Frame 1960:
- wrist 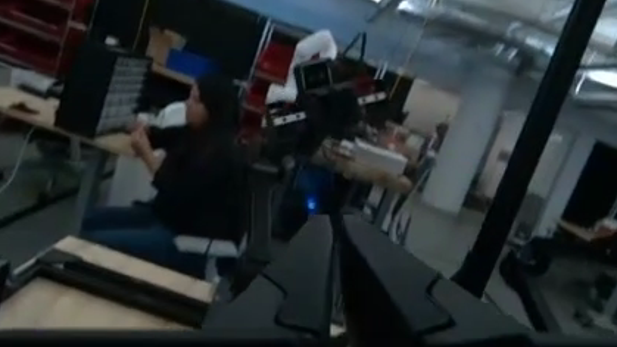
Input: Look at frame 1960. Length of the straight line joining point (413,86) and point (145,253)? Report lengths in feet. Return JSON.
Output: {"value_ft": 12}
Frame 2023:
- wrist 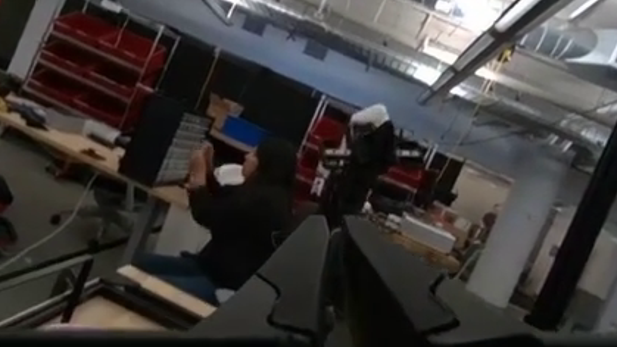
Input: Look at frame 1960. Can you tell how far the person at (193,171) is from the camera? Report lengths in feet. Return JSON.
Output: {"value_ft": 6}
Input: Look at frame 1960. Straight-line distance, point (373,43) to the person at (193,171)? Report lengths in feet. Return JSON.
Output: {"value_ft": 11}
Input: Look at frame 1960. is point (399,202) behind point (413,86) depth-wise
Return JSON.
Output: {"value": false}
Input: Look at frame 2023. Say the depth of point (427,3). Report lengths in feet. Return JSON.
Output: {"value_ft": 12}
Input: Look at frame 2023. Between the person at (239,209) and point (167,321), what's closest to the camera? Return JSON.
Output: {"value": "point (167,321)"}
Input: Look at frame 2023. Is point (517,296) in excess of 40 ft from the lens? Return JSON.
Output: {"value": false}
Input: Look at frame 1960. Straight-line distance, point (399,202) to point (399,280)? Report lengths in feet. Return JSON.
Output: {"value_ft": 9}
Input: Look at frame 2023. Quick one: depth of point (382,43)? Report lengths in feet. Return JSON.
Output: {"value_ft": 15}
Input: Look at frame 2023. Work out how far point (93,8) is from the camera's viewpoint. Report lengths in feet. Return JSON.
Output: {"value_ft": 15}
